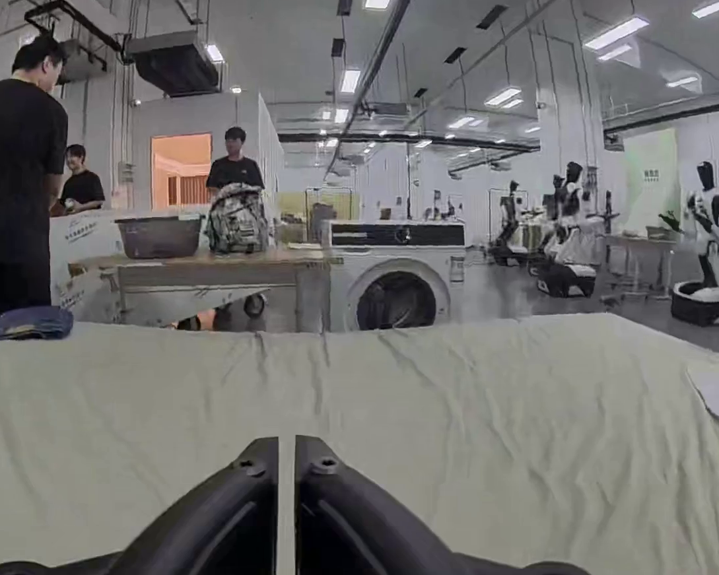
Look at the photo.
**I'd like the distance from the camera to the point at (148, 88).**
5.43 metres

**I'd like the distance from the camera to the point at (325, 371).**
0.73 metres

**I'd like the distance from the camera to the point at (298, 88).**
7.35 metres

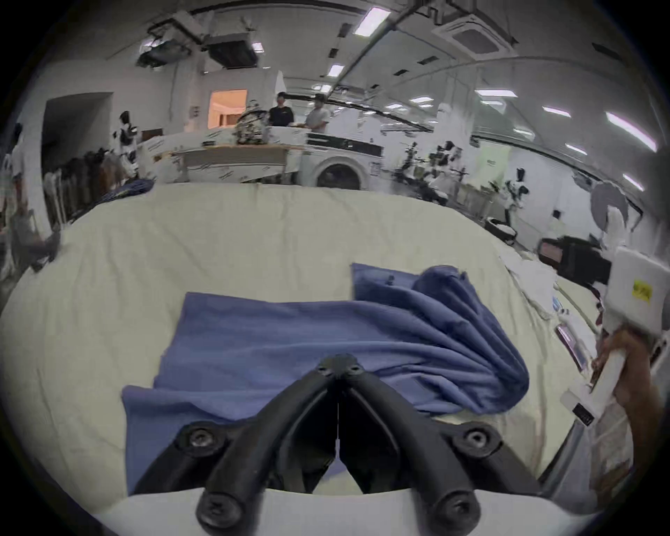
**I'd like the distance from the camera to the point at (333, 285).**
0.32 metres

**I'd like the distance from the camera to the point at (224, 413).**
0.14 metres

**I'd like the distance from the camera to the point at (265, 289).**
0.28 metres

